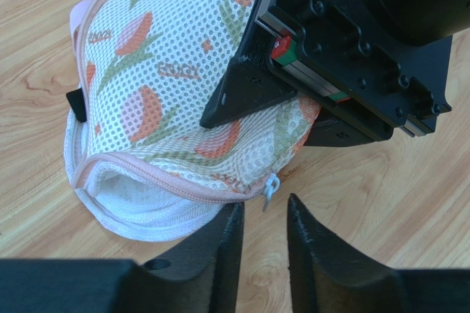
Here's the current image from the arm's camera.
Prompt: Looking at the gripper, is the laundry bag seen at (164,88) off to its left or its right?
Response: The answer is left.

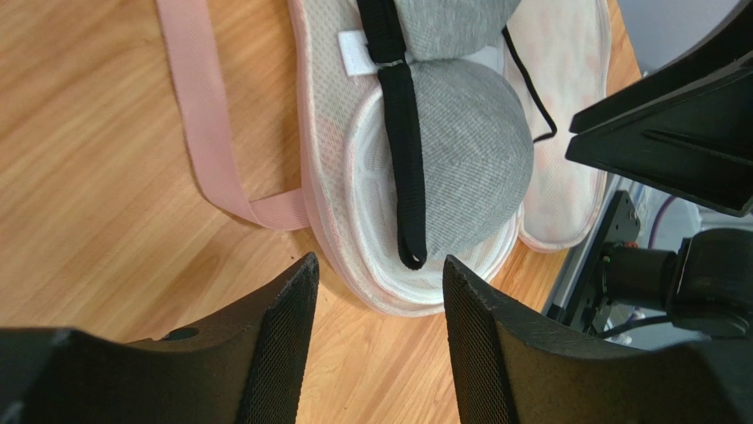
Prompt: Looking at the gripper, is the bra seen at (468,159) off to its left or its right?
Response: The answer is right.

